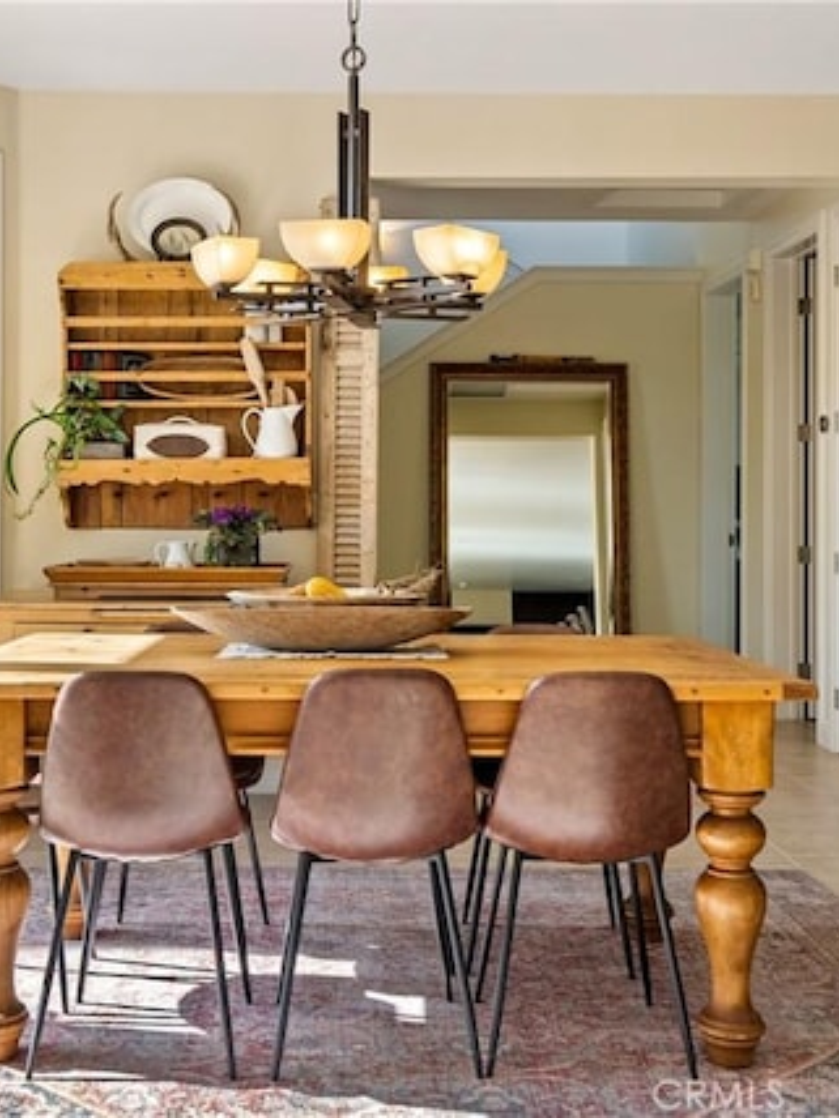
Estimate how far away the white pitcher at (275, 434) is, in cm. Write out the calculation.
Edge pixels: (240, 421), (298, 421)
Real span: about 21.7 cm
Span in the image = 298 - 240 = 58 px
Focal length: about 1410 px
Depth = focal length * real span / span in the image = 1410 * 21.7 / 58 = 527.5 cm
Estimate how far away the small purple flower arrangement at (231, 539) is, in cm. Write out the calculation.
Edge pixels: (197, 521), (272, 521)
Real span: about 27.8 cm
Span in the image = 272 - 197 = 75 px
Depth = focal length * real span / span in the image = 1410 * 27.8 / 75 = 522.6 cm
